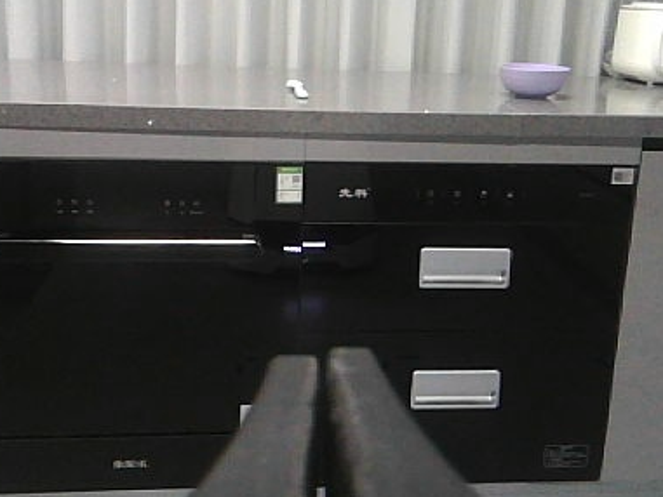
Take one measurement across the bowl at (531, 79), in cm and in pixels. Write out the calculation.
True size ≈ 11.2 cm
Opposite edges: (502, 79), (564, 79)
Size in the image = 564 - 502 = 62 px
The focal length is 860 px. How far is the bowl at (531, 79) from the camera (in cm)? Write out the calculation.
Depth = focal length · true size / size in the image = 860 · 11.2 / 62 = 155.4 cm
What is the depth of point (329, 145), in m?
1.42
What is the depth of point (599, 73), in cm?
206.8
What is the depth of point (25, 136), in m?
1.36
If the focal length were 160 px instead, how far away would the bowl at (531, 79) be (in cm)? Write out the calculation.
Depth = focal length · true size / size in the image = 160 · 11.2 / 62 = 28.9 cm
